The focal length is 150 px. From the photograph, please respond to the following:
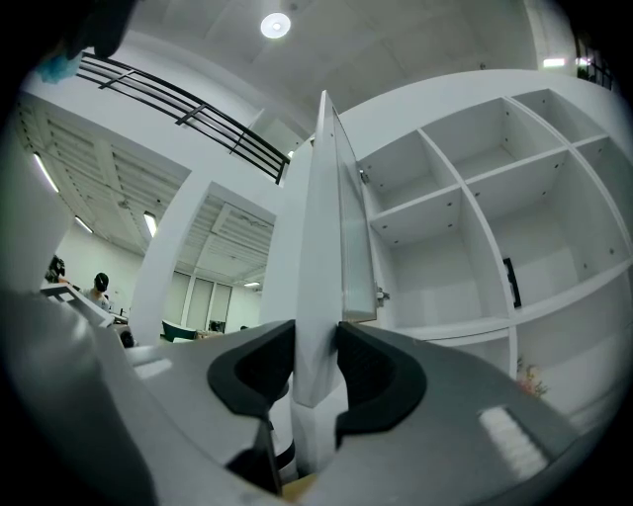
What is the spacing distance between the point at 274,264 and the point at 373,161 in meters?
1.085

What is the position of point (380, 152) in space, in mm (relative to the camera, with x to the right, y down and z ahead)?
(243, -383, 505)

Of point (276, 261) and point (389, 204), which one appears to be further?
point (276, 261)

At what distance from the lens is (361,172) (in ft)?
1.675

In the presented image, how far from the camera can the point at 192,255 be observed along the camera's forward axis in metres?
3.061

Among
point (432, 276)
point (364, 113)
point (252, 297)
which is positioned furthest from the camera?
point (252, 297)

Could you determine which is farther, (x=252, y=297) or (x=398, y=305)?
(x=252, y=297)

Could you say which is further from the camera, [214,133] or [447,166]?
[214,133]

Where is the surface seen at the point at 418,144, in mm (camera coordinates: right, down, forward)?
(386, -404, 440)

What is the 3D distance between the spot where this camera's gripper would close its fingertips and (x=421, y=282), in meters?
0.504

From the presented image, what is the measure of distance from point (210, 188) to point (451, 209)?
172.9 centimetres

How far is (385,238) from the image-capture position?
1.644 ft

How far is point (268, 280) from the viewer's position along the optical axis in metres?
1.279

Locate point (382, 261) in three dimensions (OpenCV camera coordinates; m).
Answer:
(0.193, 0.037, 0.433)

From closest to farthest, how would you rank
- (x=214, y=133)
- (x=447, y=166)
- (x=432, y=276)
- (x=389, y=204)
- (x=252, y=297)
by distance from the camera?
(x=447, y=166) < (x=432, y=276) < (x=389, y=204) < (x=214, y=133) < (x=252, y=297)

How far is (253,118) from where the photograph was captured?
7.404ft

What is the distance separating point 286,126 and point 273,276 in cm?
332.2

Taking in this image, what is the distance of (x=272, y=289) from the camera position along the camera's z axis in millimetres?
1179

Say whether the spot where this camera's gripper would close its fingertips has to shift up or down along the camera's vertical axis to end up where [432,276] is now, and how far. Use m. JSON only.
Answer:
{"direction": "down", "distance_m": 0.038}

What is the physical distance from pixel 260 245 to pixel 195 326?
4.747 m

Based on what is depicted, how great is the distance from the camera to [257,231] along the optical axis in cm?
224.0

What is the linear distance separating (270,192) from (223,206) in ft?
2.066

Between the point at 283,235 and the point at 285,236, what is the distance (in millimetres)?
46

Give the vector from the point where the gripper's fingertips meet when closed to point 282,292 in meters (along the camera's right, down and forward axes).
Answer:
(-0.262, 0.263, 0.954)

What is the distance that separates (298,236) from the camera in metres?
1.155

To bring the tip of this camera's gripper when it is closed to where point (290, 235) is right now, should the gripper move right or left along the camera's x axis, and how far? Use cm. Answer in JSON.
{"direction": "left", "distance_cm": 23.6}

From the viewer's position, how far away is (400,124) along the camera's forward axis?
2.453 ft
